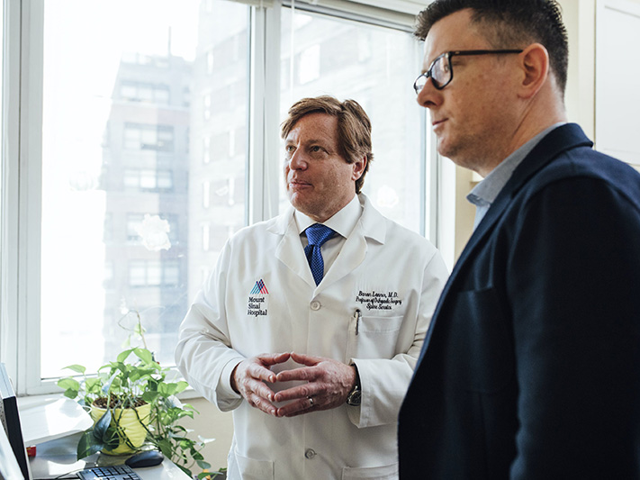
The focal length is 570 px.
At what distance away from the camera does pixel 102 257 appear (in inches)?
82.4

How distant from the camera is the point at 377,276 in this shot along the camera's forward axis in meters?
1.50

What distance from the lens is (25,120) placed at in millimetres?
1937

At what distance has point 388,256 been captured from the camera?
5.07 ft

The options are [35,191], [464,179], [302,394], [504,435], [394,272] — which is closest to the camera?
[504,435]

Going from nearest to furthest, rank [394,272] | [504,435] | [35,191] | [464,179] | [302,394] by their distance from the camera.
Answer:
[504,435] → [302,394] → [394,272] → [35,191] → [464,179]

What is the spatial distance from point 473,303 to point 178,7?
1921 millimetres

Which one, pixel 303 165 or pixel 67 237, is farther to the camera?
pixel 67 237

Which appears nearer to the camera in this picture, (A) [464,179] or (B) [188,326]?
(B) [188,326]

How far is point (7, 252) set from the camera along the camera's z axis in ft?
6.30

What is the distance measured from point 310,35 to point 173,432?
1663 millimetres

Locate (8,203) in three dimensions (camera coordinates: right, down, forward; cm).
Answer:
(-103, -12, 192)

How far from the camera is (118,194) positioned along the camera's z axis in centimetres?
211

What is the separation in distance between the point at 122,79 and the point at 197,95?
0.91 feet

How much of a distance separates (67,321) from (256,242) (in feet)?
2.89

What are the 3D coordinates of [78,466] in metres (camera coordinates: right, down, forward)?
(-0.61, 0.58, 1.47)

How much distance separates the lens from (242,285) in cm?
154

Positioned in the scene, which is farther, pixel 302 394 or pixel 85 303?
pixel 85 303

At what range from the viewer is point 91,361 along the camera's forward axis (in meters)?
2.08

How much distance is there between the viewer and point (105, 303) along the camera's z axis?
6.90ft

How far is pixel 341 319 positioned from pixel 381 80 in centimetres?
151

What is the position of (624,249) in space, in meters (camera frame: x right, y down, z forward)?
(0.33, 0.01, 0.61)

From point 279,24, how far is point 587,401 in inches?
82.3
